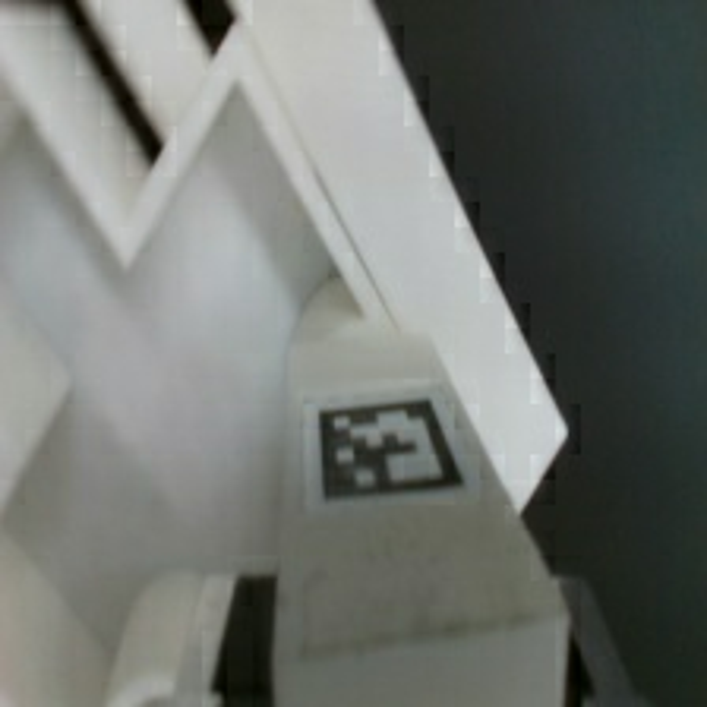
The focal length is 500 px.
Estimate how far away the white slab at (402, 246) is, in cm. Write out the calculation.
Physical size ≈ 2.3 cm
Opposite edges: (364, 264), (464, 218)
Size in pixels = sqrt((464 - 364)^2 + (264 - 218)^2) = 110 px
Depth = focal length * physical size / size in pixels = 500 * 2.3 / 110 = 10.5 cm
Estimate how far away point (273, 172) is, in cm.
12.9
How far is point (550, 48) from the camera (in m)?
0.135
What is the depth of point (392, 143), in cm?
10.5
